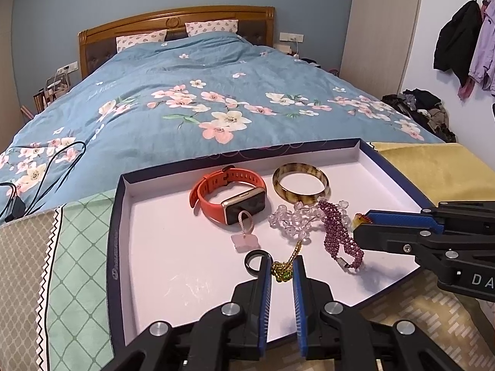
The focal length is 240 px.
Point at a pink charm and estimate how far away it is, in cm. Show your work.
Pixel: (244, 242)
Edge pixels: (234, 244), (257, 238)
Apparent size = √((257 - 234)² + (244 - 238)²) = 24 px
True size ≈ 1.9 cm
Distance = focal length × true size / apparent size = 240 × 1.9 / 24 = 19.0 cm
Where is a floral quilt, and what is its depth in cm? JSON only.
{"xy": [170, 104], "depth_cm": 50.2}
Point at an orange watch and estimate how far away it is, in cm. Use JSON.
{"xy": [251, 201], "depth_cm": 20.5}
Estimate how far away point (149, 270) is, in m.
0.163
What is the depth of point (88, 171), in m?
0.322
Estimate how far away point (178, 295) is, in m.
0.153
